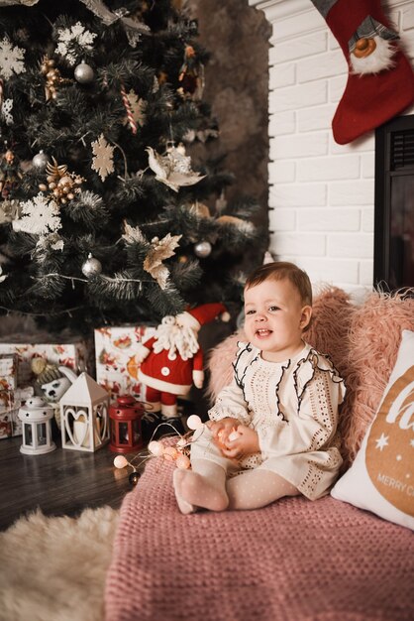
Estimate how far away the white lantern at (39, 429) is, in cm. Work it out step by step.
Opposite edges: (35, 396), (37, 455)
True span ≈ 22.1 cm
Span in the image = √((37 − 35)² + (455 − 396)²) = 59 px
Focal length ≈ 590 px
Depth = focal length × true span ÷ span in the image = 590 × 22.1 ÷ 59 = 221.0 cm
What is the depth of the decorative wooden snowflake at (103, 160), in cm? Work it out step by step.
Opposite edges: (102, 134), (102, 181)
True span ≈ 17.9 cm
Span in the image = 181 − 134 = 47 px
Depth = focal length × true span ÷ span in the image = 590 × 17.9 ÷ 47 = 224.7 cm
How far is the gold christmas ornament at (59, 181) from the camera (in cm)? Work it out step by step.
Opposite edges: (45, 168), (80, 192)
True span ≈ 15.8 cm
Span in the image = √((80 − 45)² + (192 − 168)²) = 42 px
Depth = focal length × true span ÷ span in the image = 590 × 15.8 ÷ 42 = 222.0 cm
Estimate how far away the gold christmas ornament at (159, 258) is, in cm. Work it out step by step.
Opposite edges: (178, 235), (162, 289)
True span ≈ 21.8 cm
Span in the image = √((178 − 162)² + (289 − 235)²) = 56 px
Depth = focal length × true span ÷ span in the image = 590 × 21.8 ÷ 56 = 229.7 cm
